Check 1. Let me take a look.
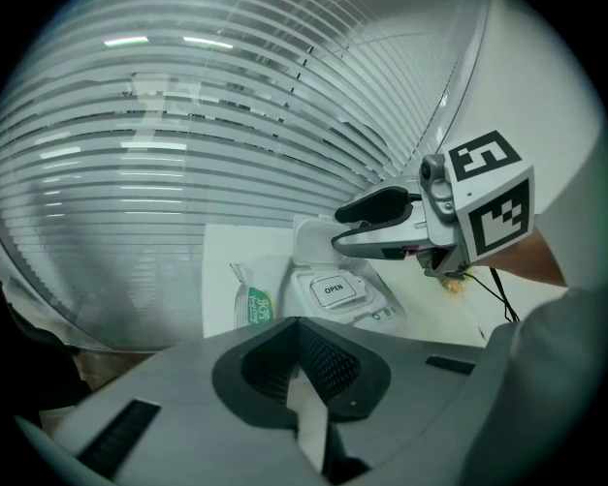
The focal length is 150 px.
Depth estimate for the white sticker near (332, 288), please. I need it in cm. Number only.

14.7

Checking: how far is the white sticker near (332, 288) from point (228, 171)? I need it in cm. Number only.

21.4

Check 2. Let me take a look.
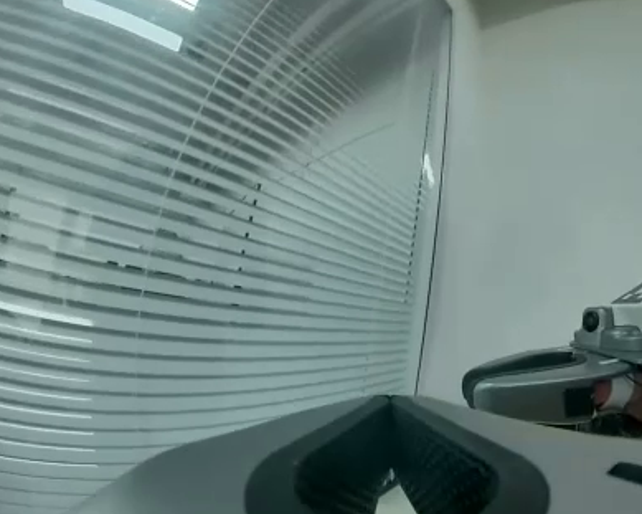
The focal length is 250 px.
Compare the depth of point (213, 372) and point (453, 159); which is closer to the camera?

point (213, 372)

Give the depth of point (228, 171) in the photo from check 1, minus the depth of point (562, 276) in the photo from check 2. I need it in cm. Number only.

-24.8

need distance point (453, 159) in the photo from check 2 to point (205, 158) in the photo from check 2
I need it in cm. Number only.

70.1

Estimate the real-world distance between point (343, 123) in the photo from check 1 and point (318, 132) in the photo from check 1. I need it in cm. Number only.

5.3

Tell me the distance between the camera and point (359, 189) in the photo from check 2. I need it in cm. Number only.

48.5

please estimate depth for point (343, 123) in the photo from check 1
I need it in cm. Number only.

20.9

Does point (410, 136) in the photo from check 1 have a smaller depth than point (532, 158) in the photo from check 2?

Yes.

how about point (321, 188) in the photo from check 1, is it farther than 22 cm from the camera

Yes.

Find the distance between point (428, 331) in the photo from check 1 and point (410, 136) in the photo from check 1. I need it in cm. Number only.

46.8

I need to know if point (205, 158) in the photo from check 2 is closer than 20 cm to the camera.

No.

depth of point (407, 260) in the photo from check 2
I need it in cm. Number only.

58.0

